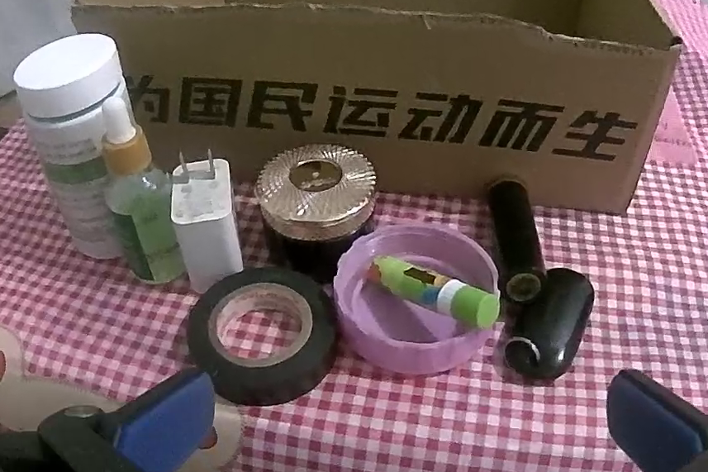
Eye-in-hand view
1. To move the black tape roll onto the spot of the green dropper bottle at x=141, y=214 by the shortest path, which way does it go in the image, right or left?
left
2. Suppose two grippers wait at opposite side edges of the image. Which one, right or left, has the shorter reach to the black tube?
right
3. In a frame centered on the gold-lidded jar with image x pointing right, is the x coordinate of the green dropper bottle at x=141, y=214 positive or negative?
negative
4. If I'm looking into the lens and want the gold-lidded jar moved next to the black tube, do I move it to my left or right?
left
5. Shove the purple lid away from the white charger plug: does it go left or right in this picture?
right
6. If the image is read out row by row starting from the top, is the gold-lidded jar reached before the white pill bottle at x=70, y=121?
no
